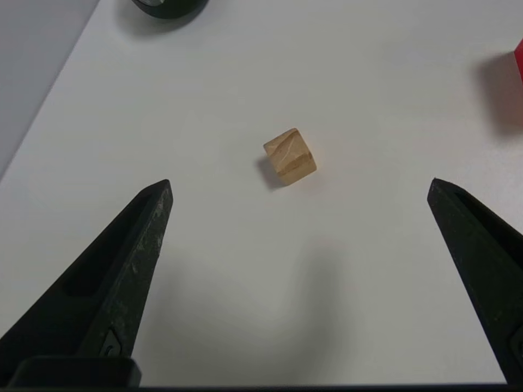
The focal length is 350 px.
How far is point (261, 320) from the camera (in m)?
0.234
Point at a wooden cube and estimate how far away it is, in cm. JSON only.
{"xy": [290, 157], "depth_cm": 22.3}
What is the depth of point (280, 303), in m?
0.233
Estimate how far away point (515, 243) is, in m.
0.088
